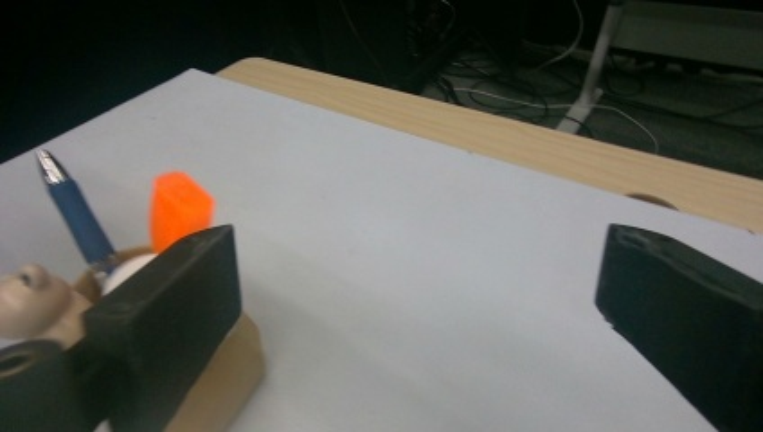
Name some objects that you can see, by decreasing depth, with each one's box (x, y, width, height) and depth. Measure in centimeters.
black cable: [540, 65, 43, 32], 162.7 cm
beige pen holder: [74, 247, 191, 185], 18.8 cm
blue pen: [36, 149, 79, 137], 16.2 cm
orange plastic object: [149, 171, 65, 83], 15.9 cm

